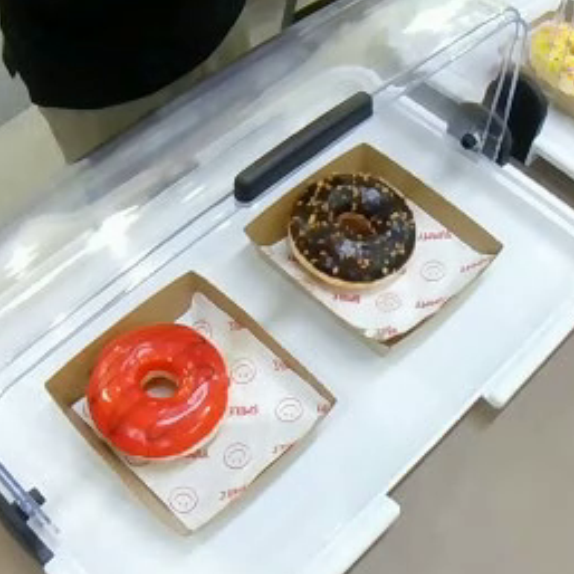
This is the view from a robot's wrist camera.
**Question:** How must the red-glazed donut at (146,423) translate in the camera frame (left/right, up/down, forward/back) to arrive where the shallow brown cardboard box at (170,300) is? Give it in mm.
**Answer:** Right by 2 mm, up by 82 mm, forward by 58 mm

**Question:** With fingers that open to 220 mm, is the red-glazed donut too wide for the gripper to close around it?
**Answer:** No

